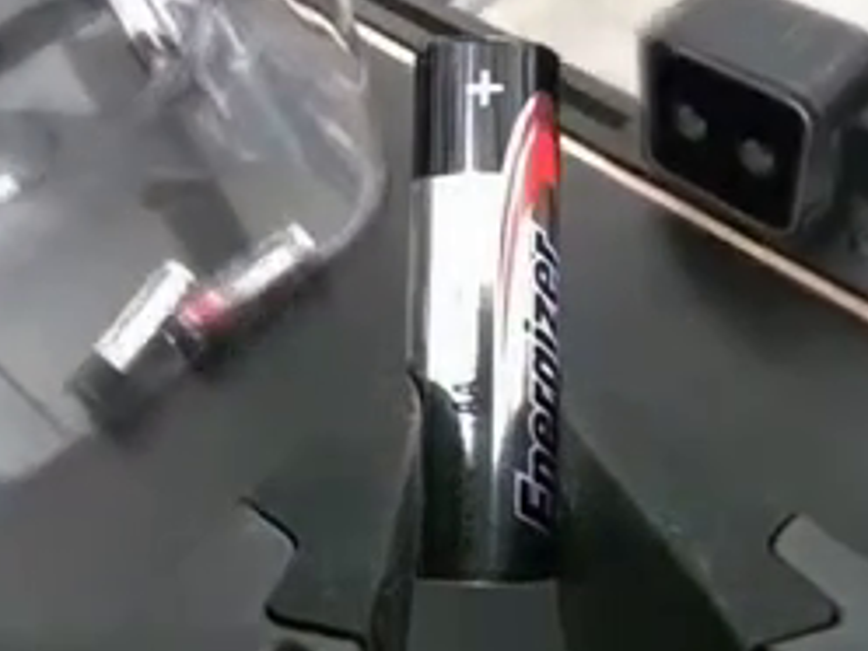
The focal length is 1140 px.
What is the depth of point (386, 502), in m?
0.076
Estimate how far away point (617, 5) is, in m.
1.363
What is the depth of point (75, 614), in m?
0.272
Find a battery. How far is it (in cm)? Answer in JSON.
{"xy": [491, 302], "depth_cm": 10.2}
